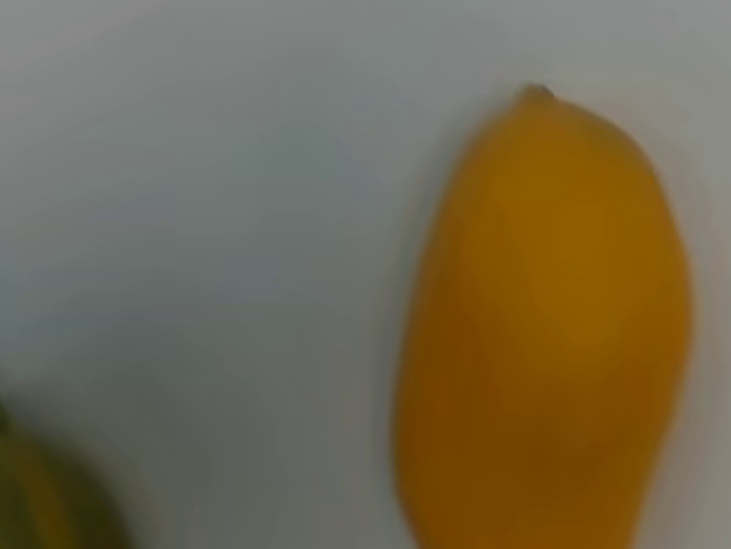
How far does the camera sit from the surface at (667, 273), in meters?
The camera is 0.335 m from the surface at (667, 273).

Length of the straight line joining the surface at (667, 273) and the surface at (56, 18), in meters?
Looks like 0.199 m.

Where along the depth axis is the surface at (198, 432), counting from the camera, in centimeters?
I'd say 41.6 cm.

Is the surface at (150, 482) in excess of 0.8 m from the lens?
No.

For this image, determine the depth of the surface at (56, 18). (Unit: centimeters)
Looks like 43.6 cm.

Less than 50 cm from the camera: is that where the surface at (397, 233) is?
Yes.

